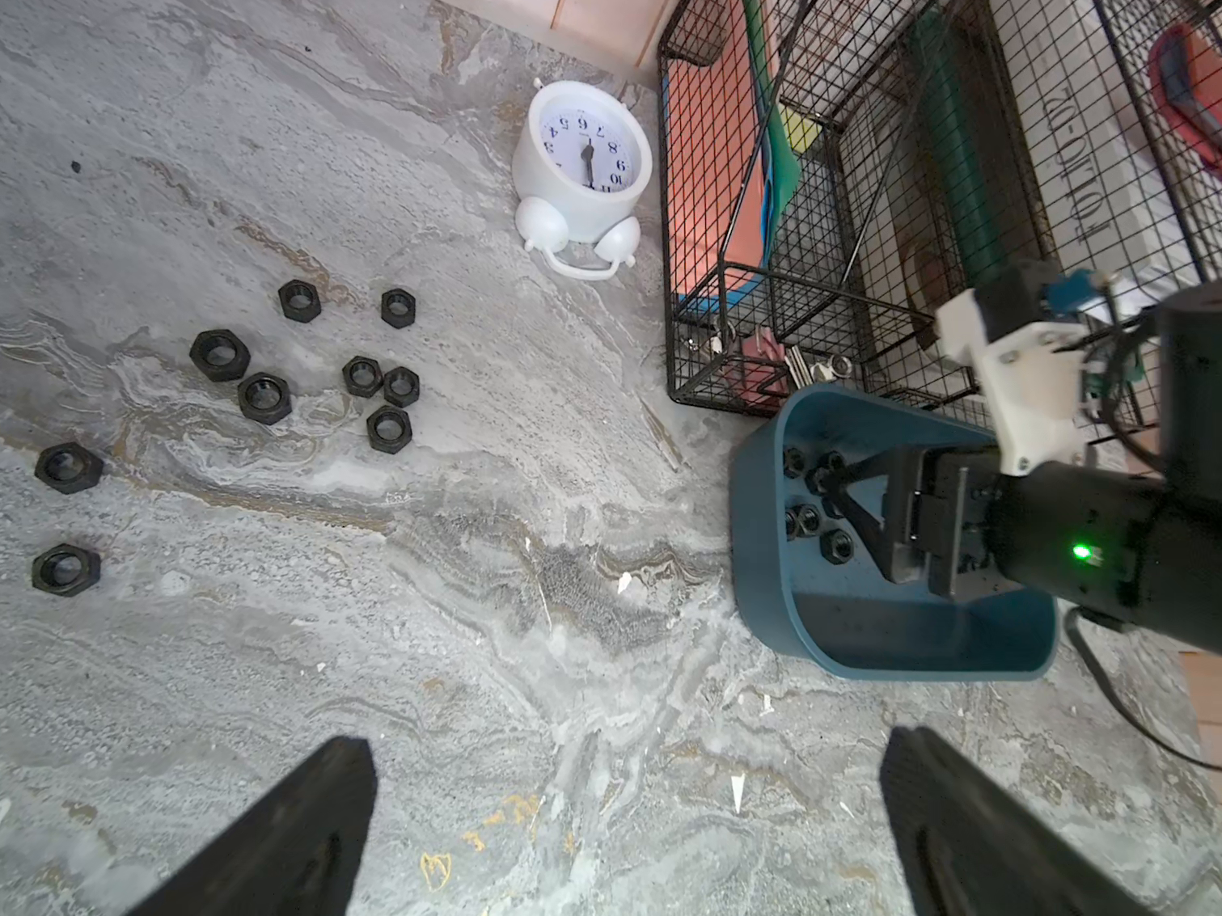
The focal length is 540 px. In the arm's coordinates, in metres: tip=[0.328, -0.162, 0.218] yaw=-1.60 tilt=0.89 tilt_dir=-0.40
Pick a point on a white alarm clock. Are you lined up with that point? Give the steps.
White alarm clock: pixel (584, 155)
Where the gripper would land if lowered straight down: (460, 683)
Offset right in the image: about 0.044 m
Offset up in the image: about 0.299 m
Image right, in the arm's axes = (cos(yaw), sin(yaw)) = (cos(-1.60), sin(-1.60)) = (-0.029, -1.000)
Image up, in the arm's axes = (-sin(yaw), cos(yaw)) = (1.000, -0.029)
Move = offset right * image right + offset up * image up = 0.044 * (-0.029, -1.000) + 0.299 * (1.000, -0.029) = (0.298, -0.053) m
New position = tip + move = (0.328, -0.162) + (0.298, -0.053) = (0.626, -0.215) m
Length of the move = sqrt(0.298^2 + (-0.053)^2) = 0.303 m
Lined up (within 0.02 m)? 0.303 >= 0.02, so no
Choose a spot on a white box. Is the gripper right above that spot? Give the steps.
White box: pixel (1085, 114)
Where the gripper would land if lowered straight down: (460, 683)
Offset right in the image: about 0.304 m
Offset up in the image: about 0.293 m
Image right, in the arm's axes = (cos(yaw), sin(yaw)) = (cos(-1.60), sin(-1.60)) = (-0.029, -1.000)
Image up, in the arm's axes = (-sin(yaw), cos(yaw)) = (1.000, -0.029)
Move = offset right * image right + offset up * image up = 0.304 * (-0.029, -1.000) + 0.293 * (1.000, -0.029) = (0.284, -0.312) m
New position = tip + move = (0.328, -0.162) + (0.284, -0.312) = (0.612, -0.474) m
Length of the move = sqrt(0.284^2 + (-0.312)^2) = 0.422 m
Lined up (within 0.02 m)? 0.422 >= 0.02, so no
